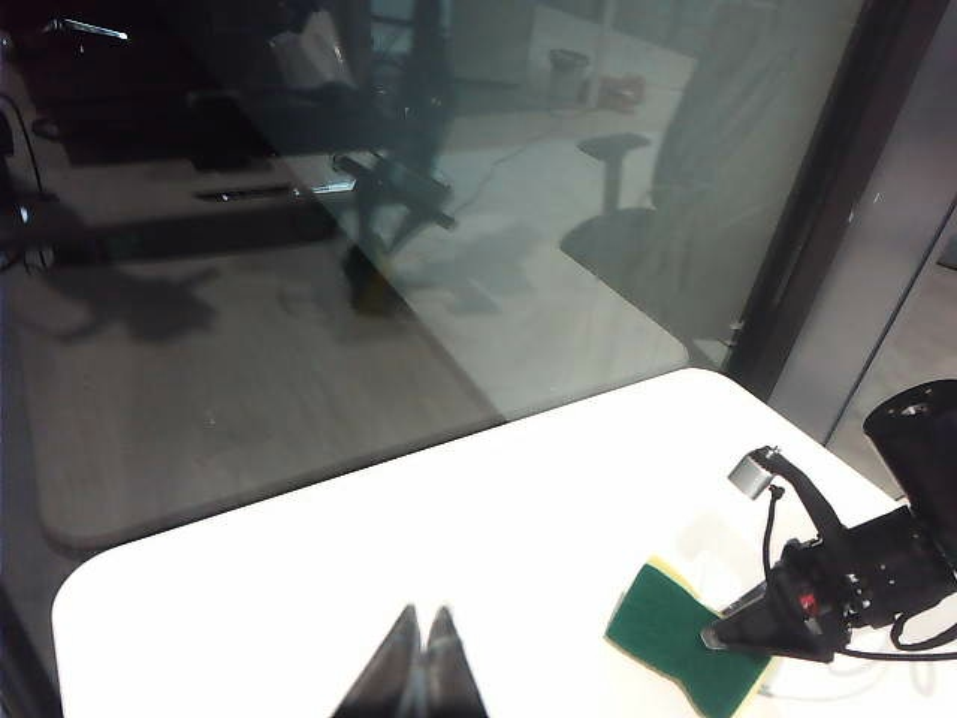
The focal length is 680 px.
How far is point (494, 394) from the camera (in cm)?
70.8
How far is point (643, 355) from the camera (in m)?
0.821
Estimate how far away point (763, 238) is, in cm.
84.1
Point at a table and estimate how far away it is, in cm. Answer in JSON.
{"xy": [376, 540], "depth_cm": 57.7}
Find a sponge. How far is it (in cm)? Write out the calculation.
Location: (681, 636)
Endpoints: (661, 675), (712, 611)
Size in the image = sqrt((712 - 661)**2 + (675 - 611)**2) = 82 px
Actual size ~ 6.2 cm
Depth = focal length * actual size / size in the image = 680 * 6.2 / 82 = 51.4 cm
